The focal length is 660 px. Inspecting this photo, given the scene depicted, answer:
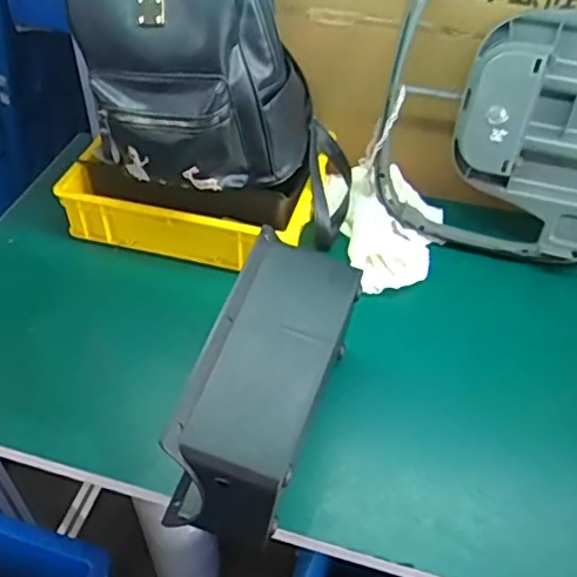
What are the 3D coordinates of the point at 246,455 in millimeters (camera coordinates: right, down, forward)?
(-36, 139, 541)

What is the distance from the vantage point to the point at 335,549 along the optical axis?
2.061 ft

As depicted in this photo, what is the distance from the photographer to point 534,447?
109.3cm

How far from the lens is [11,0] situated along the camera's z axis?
1.36 m

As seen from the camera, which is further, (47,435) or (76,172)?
(76,172)

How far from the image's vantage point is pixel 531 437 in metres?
1.10

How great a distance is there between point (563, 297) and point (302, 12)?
1.761 feet

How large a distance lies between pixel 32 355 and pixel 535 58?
69.5 centimetres

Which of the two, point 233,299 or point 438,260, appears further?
point 438,260

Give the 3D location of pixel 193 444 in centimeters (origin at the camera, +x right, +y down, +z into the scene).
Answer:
(-7.9, 13.0, 53.7)

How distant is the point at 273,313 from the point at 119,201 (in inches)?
14.26

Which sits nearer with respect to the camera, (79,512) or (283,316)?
(283,316)

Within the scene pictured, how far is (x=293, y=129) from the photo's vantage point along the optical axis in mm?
876

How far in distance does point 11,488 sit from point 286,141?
0.66m

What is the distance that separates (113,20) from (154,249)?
0.30 meters

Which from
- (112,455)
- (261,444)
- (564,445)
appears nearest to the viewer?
(261,444)

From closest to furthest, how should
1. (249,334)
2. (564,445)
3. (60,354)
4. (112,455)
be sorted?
(249,334) < (112,455) < (60,354) < (564,445)

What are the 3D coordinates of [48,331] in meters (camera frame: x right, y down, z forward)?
(-0.301, 0.055, 0.811)

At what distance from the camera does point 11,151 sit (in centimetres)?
169.4

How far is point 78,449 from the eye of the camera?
2.281ft

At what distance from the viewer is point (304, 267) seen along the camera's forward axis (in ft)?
2.30

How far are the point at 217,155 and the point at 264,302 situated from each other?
22.8 centimetres

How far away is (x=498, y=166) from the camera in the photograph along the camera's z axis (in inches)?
33.59
